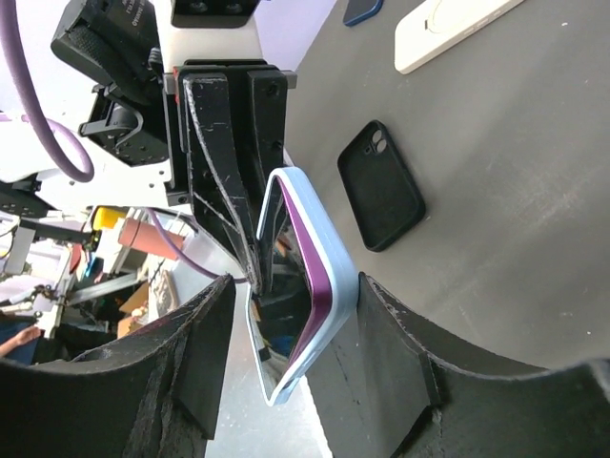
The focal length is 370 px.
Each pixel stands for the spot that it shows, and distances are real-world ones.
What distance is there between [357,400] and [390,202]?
197 mm

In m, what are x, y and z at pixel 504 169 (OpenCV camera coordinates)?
(0.162, -0.051, 0.301)

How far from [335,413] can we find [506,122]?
1.018 feet

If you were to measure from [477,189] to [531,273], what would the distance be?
8.4 cm

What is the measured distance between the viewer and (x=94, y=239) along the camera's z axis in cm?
129.4

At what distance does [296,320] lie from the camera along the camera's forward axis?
19.7 cm

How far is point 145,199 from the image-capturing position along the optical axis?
448 millimetres

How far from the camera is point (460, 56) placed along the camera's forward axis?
1.211 feet

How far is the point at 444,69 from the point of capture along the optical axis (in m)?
0.382

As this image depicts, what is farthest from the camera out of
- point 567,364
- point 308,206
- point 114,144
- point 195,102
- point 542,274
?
point 114,144

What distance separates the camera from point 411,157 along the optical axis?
15.22 inches

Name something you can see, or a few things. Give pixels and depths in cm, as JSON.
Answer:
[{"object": "light blue phone case", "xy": [335, 250], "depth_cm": 14.4}, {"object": "purple phone", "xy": [320, 277], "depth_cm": 14.2}]

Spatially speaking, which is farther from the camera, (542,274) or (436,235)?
(436,235)

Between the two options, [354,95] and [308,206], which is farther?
[354,95]

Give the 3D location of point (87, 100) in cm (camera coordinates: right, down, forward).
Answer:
(-20.0, -12.1, 33.9)

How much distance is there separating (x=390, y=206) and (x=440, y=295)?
109 millimetres

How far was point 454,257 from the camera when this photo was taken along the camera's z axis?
1.041ft

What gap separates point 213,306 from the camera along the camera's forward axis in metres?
0.112
